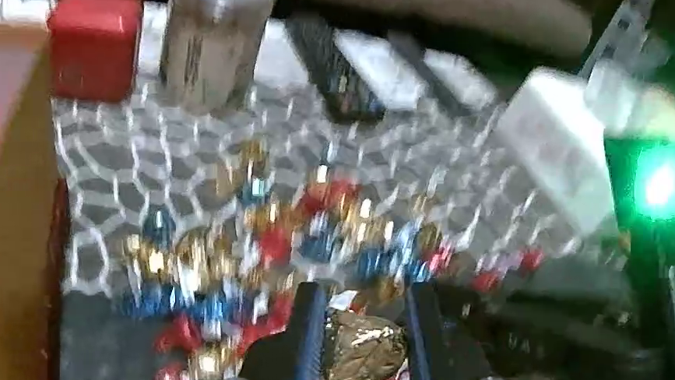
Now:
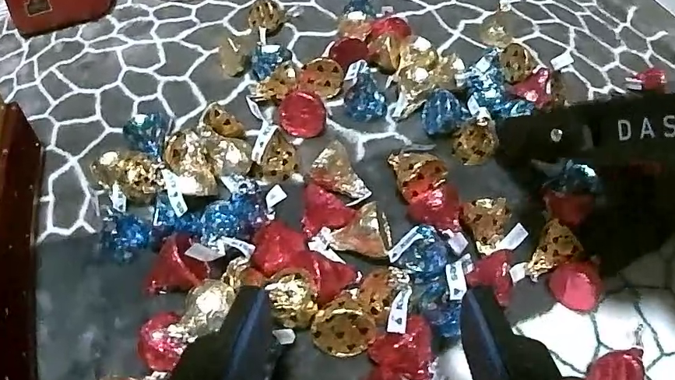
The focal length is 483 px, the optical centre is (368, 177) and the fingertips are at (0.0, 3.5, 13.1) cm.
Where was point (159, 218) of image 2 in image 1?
[174, 301]
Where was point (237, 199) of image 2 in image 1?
[229, 300]
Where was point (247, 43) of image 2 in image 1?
[238, 177]
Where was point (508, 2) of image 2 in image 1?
[434, 184]
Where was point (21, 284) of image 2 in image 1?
[56, 322]
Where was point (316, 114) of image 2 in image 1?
[284, 251]
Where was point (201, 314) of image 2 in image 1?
[202, 372]
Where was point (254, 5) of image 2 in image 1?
[245, 143]
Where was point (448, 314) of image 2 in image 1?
out of view
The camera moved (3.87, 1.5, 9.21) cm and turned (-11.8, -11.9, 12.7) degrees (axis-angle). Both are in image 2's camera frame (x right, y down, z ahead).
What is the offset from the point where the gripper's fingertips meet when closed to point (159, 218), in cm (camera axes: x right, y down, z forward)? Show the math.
Same point in image 1: (174, 301)
Lens distortion: large, but it has little effect on this depth
With the camera's turn undone = (174, 301) rotated by (11.8, 11.9, -12.7) degrees = (305, 221)
Parallax in x = 305 - 159 = 146 px
Pixels from centre = 305 - 368 = -63 px
Depth = (focal length * move right - pixels from centre * move ahead) / parallax = (483 * 3.87 - (-63) * 9.21) / 146 = (1869.21 - (-580.23)) / 146 = 2449.44 / 146 = 16.8 cm
Right of the camera: about -7.8 cm
Down from the camera: about 1.5 cm
From the fingertips = (right, down, depth) - fingertips = (-7.8, 1.5, 16.8) - (0.0, 3.5, 13.1) = (-7.8, -2.0, 3.7) cm
Would the fingertips close on that exact spot? no
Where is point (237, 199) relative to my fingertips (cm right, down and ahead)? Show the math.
Same point in image 1: (229, 300)
Lens distortion: small
With the camera's turn undone = (229, 300) rotated by (11.8, 11.9, -12.7) degrees = (353, 211)
Parallax in x = 353 - 237 = 116 px
Pixels from centre = 353 - 368 = -15 px
Depth = (focal length * move right - pixels from centre * move ahead) / parallax = (483 * 3.87 - (-15) * 9.21) / 116 = (1869.21 - (-138.15)) / 116 = 2007.36 / 116 = 17.3 cm
Right of the camera = (x - centre x) * depth / focal length = (237 - 368) * 17.3 / 483 = -4.7 cm
Down from the camera = (y - centre y) * depth / focal length = (199 - 177) * 17.3 / 483 = 0.8 cm
From the fingertips = (right, down, depth) - fingertips = (-4.7, 0.8, 17.3) - (0.0, 3.5, 13.1) = (-4.7, -2.7, 4.2) cm
Would the fingertips close on that exact spot? no
